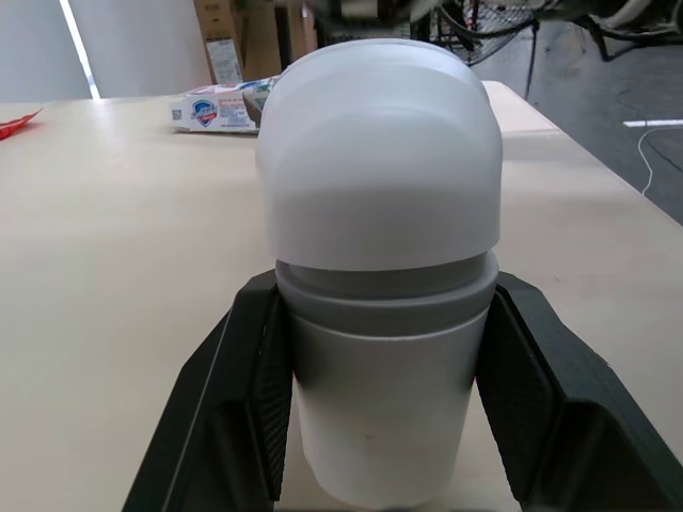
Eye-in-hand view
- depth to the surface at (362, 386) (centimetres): 7.5
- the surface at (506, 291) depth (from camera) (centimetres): 7.6
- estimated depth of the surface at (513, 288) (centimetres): 7.7
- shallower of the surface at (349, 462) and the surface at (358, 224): surface at (358, 224)
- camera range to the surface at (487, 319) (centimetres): 8.0
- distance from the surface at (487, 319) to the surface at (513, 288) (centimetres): 0.8
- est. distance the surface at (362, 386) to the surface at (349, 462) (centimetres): 2.6
